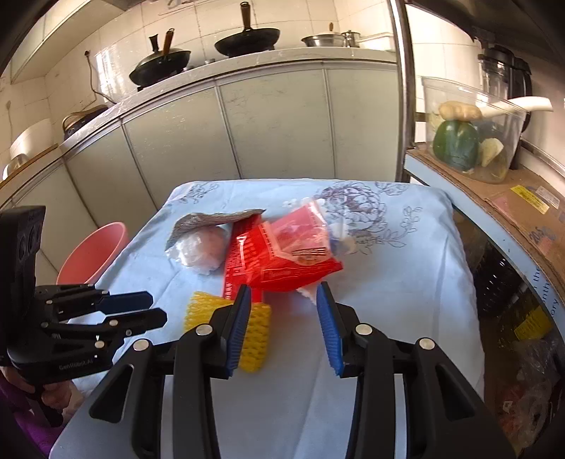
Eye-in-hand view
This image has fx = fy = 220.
[request] Does the spot at column 313, row 150 lie farther from the camera than the spot at column 169, row 389? Write 1 for yes and 0 for no.
[reply] 1
[request] What's the spatial distance between the spot at column 313, row 150 and the spot at column 439, row 107?
[reply] 599mm
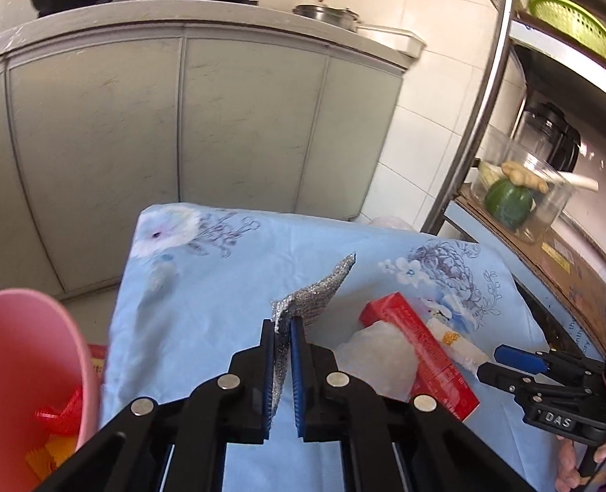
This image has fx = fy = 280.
[request] Does the spot at column 239, row 336 lie farther from the camera than the spot at column 384, row 273? Write 1 for yes and 0 for no.
[reply] 0
[request] What's the spatial distance between the spot at column 80, row 221 and the spot at column 239, row 318?
[reply] 581mm
